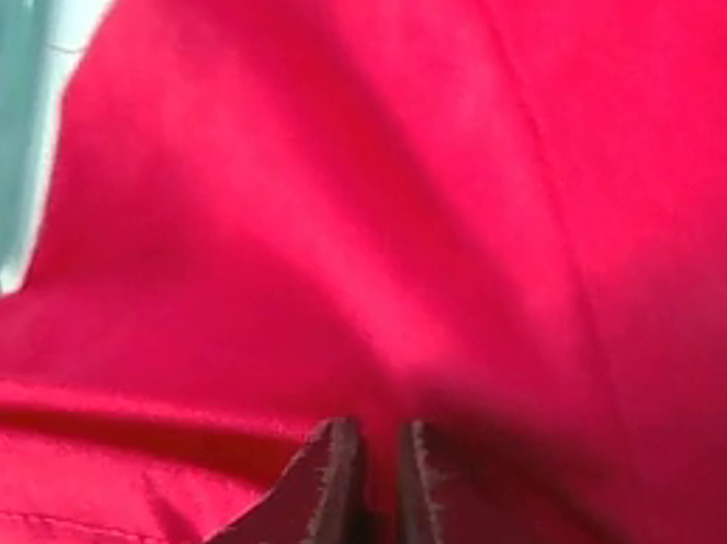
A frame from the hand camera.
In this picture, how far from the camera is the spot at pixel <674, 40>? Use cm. About 13.0 cm
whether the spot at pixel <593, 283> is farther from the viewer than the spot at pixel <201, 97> No
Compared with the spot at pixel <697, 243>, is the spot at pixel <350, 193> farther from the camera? Yes
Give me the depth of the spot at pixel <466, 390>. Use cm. About 15.1 cm
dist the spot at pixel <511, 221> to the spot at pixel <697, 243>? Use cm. About 3.1 cm
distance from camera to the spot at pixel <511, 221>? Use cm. About 15.2 cm
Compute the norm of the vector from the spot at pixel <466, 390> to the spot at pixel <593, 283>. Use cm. About 2.4 cm
